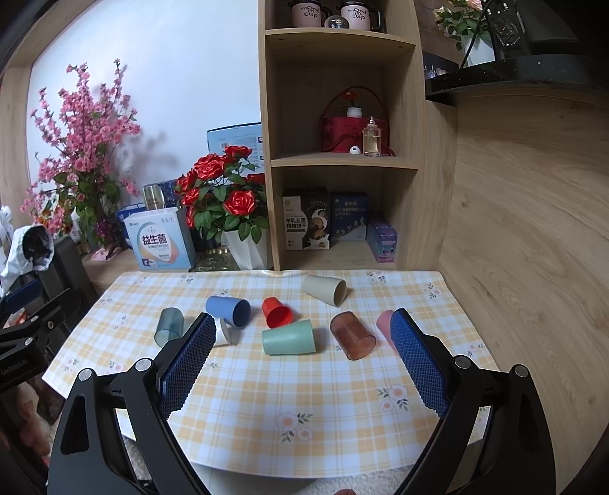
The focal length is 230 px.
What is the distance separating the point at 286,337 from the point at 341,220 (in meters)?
0.618

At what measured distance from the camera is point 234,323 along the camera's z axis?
52.1 centimetres

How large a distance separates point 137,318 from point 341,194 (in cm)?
86.1

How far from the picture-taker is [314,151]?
2.612 ft

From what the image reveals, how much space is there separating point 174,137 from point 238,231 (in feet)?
2.112

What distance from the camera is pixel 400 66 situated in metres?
0.517

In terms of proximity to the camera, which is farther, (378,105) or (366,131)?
(378,105)

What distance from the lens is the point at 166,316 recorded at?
49.2cm

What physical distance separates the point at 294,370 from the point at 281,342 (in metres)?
0.066

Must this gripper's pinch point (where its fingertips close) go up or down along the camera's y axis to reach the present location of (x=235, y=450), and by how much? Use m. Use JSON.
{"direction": "down", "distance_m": 0.295}

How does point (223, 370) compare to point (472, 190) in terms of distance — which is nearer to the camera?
point (223, 370)

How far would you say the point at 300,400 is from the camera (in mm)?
377

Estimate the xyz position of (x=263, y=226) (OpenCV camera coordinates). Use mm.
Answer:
(-100, -72, 632)

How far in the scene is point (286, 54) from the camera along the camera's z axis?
0.557m

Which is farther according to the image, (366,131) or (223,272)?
(223,272)

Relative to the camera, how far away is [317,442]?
299 mm

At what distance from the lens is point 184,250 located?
32.37 inches

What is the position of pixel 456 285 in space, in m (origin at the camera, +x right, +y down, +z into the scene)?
(0.472, 0.097, 0.596)

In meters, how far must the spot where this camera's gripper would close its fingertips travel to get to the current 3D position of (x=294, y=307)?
0.499

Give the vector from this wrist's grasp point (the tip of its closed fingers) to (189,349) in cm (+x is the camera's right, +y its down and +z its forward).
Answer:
(-4.7, 0.4, -4.5)

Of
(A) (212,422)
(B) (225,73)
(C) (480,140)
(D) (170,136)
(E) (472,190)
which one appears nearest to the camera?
(A) (212,422)

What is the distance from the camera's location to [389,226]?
84.6cm

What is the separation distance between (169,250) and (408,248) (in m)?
0.868

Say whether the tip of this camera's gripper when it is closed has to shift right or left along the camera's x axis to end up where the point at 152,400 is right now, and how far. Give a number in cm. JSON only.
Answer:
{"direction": "left", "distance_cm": 4.9}

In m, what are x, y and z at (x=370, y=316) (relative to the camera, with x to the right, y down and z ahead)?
(0.180, 0.162, 0.569)

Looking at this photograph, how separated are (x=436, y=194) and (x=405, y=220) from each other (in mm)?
142

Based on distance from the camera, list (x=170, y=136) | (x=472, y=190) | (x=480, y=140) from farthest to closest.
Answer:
(x=170, y=136) > (x=472, y=190) > (x=480, y=140)
